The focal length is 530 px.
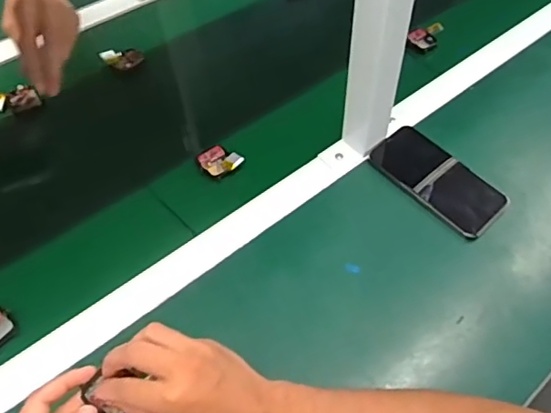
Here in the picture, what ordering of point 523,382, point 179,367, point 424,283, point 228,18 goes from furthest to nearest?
point 228,18
point 424,283
point 523,382
point 179,367

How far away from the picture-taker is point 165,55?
3.110ft

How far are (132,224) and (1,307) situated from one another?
0.471 ft

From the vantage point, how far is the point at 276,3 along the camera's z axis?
0.84 meters

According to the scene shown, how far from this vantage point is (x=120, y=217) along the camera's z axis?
60.0 centimetres

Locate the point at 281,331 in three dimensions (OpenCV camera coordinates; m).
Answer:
(0.007, 0.119, 0.514)

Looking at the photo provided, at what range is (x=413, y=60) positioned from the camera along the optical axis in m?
0.74

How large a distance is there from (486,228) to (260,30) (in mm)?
501

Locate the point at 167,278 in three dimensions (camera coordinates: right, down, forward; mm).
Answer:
(-108, 73, 553)

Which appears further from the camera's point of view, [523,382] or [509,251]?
[509,251]

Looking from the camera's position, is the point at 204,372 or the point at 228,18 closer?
the point at 204,372

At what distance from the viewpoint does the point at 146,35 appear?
3.058 ft

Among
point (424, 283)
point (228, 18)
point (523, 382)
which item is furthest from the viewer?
point (228, 18)

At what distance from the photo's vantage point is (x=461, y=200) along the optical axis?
1.895 feet

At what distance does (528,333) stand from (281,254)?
25.7cm

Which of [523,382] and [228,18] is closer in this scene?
[523,382]

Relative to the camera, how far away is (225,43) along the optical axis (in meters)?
0.89

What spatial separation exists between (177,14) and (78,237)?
1.461 feet

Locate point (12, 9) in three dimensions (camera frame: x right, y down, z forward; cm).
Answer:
(-29.8, -22.6, 63.1)

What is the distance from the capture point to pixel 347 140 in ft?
2.05

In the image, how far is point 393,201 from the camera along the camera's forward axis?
578 millimetres

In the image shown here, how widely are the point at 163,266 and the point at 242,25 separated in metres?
0.47

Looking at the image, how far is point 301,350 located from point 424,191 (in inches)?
8.73
